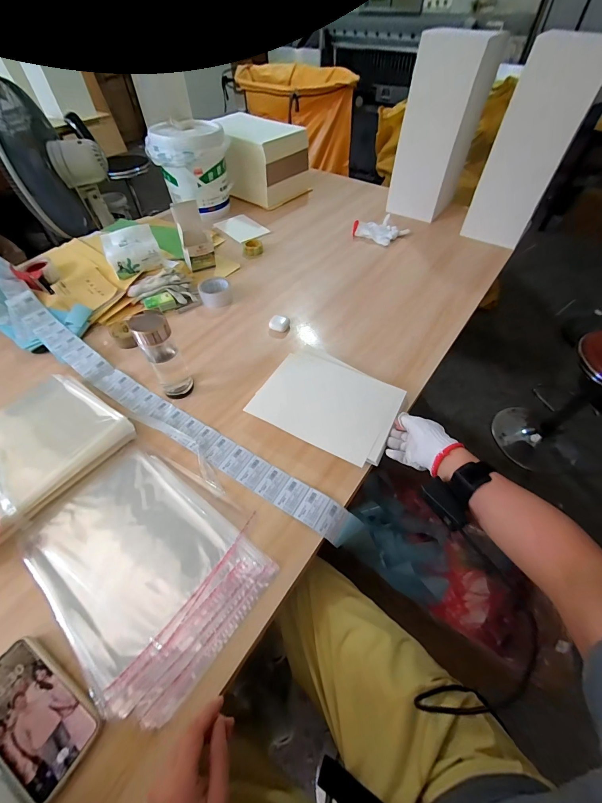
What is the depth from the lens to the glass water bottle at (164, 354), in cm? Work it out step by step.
Edge pixels: (141, 312), (184, 397)
Physical size across the view ≈ 19.0 cm
Size in the image = √((184 − 141)² + (397 − 312)²) = 95 px
Focal length ≈ 320 px
Depth = focal length × physical size / size in the image = 320 × 19.0 / 95 = 64.0 cm
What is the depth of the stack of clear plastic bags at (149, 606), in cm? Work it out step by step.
Edge pixels: (55, 505), (212, 662)
Physical size across the view ≈ 34.7 cm
Size in the image = √((212 − 55)² + (662 − 505)²) = 222 px
Depth = focal length × physical size / size in the image = 320 × 34.7 / 222 = 50.0 cm
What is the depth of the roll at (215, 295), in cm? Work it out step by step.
Edge pixels: (198, 293), (231, 293)
Physical size across the view ≈ 9.2 cm
Size in the image = 231 − 198 = 33 px
Depth = focal length × physical size / size in the image = 320 × 9.2 / 33 = 89.2 cm
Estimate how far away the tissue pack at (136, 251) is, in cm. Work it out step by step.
Edge pixels: (106, 259), (156, 241)
Physical size across the view ≈ 15.6 cm
Size in the image = √((156 − 106)² + (259 − 241)²) = 53 px
Depth = focal length × physical size / size in the image = 320 × 15.6 / 53 = 94.2 cm
